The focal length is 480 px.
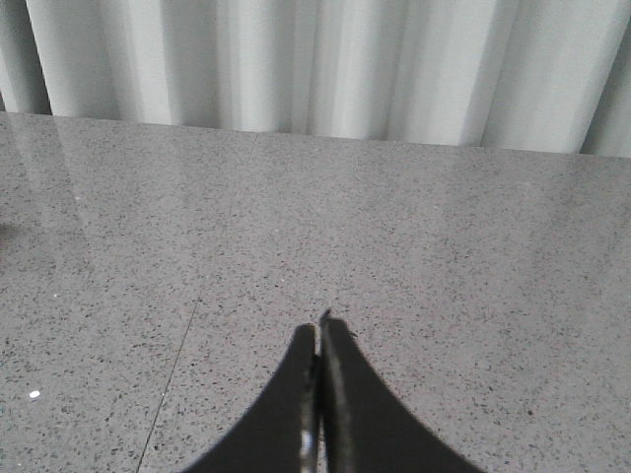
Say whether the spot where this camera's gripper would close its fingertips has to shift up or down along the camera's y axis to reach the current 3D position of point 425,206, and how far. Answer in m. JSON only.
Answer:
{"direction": "up", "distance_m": 0.052}

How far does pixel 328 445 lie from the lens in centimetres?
9.4

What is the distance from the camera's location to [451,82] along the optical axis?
0.637 metres

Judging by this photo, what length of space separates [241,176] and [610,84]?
505mm

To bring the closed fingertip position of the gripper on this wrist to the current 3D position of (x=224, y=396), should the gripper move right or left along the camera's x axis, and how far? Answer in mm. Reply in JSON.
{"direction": "left", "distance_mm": 60}

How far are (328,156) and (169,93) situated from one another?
225 millimetres

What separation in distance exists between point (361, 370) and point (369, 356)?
272mm

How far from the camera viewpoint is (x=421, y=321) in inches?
15.04

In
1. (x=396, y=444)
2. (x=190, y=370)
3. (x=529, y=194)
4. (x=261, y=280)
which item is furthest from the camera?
(x=529, y=194)

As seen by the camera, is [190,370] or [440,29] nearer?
[190,370]

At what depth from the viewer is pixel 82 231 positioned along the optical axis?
0.451 m

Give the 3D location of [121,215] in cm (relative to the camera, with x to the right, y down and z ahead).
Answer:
(-18.6, -1.0, 47.6)

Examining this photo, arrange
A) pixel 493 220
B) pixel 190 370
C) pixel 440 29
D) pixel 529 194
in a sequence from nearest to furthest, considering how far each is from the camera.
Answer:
pixel 190 370 → pixel 493 220 → pixel 529 194 → pixel 440 29

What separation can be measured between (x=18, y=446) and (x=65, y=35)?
517 mm

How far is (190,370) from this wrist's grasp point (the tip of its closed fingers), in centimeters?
23.9

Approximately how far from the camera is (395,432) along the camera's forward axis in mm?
70

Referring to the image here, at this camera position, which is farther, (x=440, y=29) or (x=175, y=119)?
(x=175, y=119)

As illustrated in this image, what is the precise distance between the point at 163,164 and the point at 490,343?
0.402m

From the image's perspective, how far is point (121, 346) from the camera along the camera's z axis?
34.3 centimetres

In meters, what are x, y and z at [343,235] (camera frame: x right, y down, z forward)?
(0.031, 0.010, 0.474)

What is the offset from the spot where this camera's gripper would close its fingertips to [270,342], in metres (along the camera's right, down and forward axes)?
(-0.033, 0.054, 0.238)

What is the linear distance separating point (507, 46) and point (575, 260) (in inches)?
12.35

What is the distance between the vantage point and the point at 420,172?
0.593 m

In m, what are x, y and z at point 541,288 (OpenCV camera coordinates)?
(0.200, 0.055, 0.426)

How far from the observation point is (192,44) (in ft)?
2.051

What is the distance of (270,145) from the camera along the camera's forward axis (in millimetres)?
629

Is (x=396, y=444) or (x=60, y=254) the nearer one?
(x=396, y=444)
